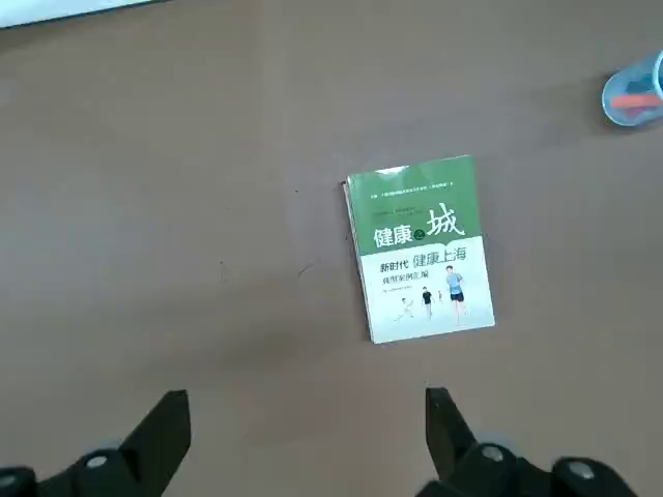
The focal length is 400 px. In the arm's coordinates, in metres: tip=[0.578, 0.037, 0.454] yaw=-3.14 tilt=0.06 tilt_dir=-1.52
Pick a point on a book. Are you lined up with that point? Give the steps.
Book: pixel (415, 223)
Where the gripper would land: (329, 270)
Error right in the picture ≈ 0.121 m
Error up in the picture ≈ 0.070 m
Picture right, in the arm's axes = (cos(yaw), sin(yaw)) = (cos(-3.14), sin(-3.14)) = (-1.000, -0.002)
Picture up, in the arm's axes = (-sin(yaw), cos(yaw)) = (0.002, -1.000)
Move = error right × picture right + error up × picture up = 0.121 × (-1.000, -0.002) + 0.070 × (0.002, -1.000) = (-0.121, -0.070) m
Goal = tip + move = (0.578, 0.037) + (-0.121, -0.070) = (0.457, -0.033) m
Length of the move = √((-0.121)² + (-0.070)²) = 0.140 m
Lined up (within 0.02 m)? 0.140 ≥ 0.02, so no
